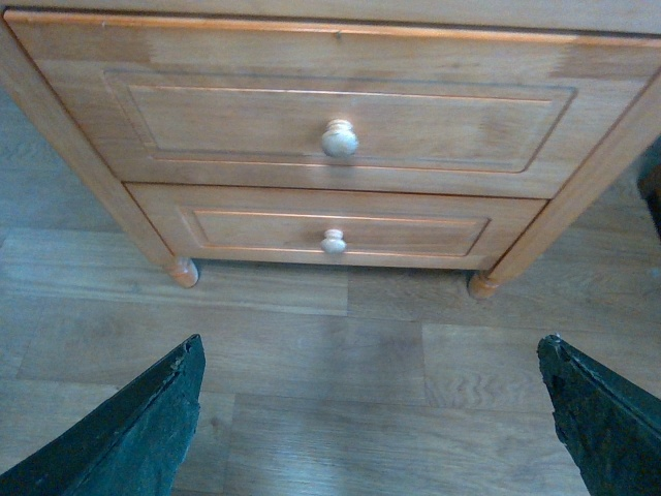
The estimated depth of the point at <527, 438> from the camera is 0.497m.
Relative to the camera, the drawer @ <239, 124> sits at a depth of 0.288m.
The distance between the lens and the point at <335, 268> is 0.601m.
